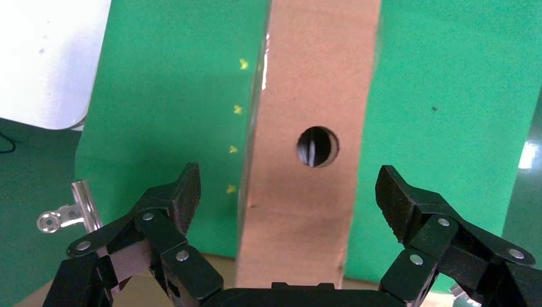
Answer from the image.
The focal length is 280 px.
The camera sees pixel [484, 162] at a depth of 39.8 centimeters.
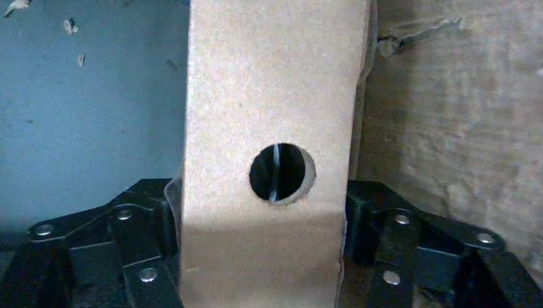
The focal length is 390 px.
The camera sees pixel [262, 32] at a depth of 11.5 centimeters.
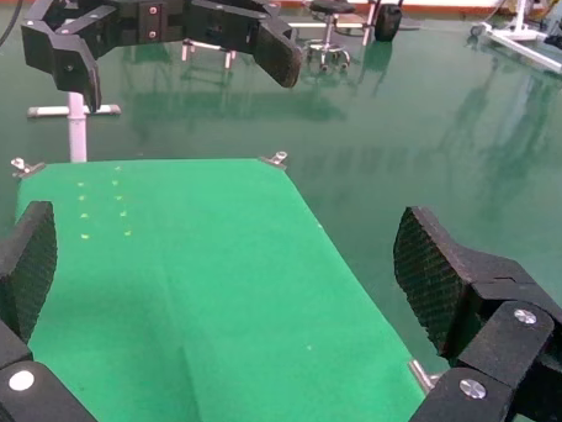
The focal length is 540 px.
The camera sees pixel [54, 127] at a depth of 336.5 centimeters.
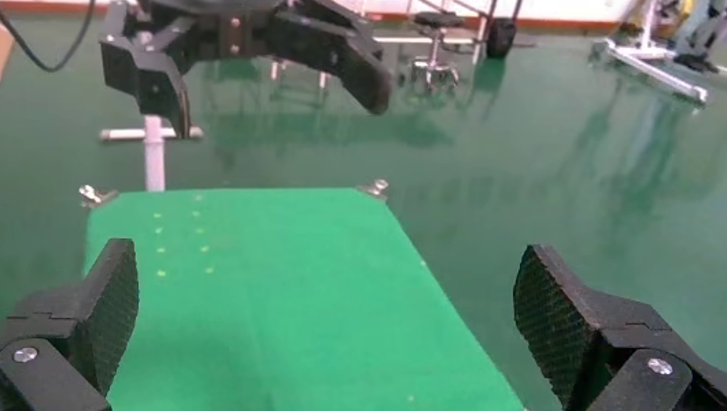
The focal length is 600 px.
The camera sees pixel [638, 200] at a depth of 349.2 centimeters.
